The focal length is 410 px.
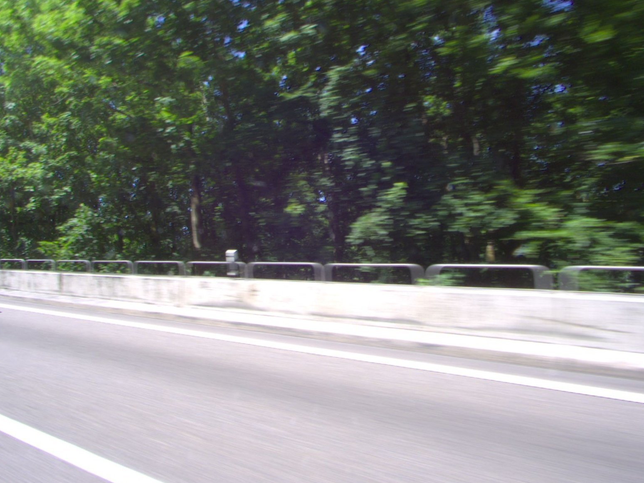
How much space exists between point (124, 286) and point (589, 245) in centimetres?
1243

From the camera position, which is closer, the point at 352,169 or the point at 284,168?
the point at 352,169

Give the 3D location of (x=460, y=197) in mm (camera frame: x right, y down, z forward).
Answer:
(3791, -1154, 11523)

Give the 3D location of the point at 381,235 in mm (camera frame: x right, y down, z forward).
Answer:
(1759, -170, 12381)

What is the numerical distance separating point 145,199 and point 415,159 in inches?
507

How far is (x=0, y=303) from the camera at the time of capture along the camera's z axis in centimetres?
1190

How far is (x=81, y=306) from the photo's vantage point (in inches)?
431

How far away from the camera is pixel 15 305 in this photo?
1149cm

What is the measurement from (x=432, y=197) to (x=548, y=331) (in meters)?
5.77

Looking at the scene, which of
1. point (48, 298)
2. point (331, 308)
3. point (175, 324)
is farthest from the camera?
point (48, 298)

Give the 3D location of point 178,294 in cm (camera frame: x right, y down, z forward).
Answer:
(-363, 130, 1007)

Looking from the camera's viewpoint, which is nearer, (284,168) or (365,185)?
(365,185)

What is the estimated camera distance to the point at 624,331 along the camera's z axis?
5811mm

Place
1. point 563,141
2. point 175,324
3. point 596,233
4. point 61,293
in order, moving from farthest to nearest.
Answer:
point 61,293, point 563,141, point 596,233, point 175,324

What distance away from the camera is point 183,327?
27.5ft

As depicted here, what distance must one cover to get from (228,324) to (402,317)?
350cm

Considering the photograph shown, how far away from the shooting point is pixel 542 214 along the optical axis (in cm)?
1026

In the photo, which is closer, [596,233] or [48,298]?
[596,233]

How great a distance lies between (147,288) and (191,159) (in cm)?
780

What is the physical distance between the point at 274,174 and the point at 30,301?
9.18 m

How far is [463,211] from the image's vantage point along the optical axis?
1103cm

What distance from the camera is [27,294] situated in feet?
42.9

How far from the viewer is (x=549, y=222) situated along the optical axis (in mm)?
10430
